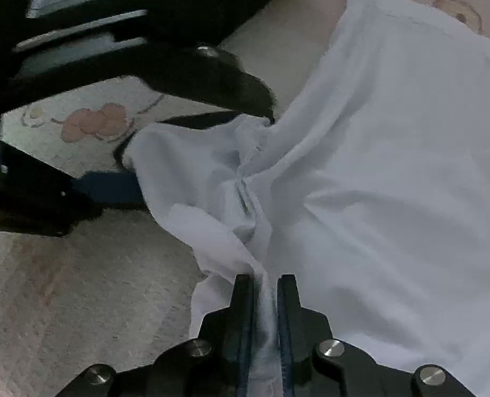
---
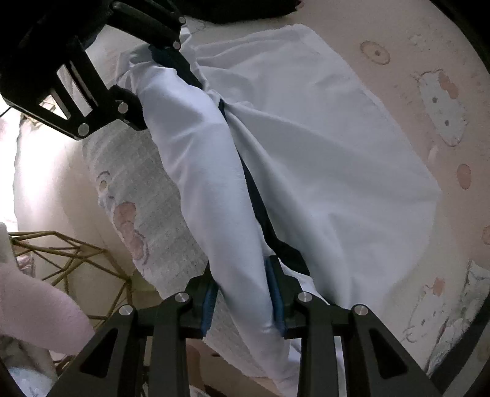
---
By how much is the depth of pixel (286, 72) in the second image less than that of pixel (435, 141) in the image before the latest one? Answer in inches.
1.2

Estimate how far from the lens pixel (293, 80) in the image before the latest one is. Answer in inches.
9.3

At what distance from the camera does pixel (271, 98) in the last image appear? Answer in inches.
6.2

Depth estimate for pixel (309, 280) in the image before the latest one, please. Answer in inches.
6.0

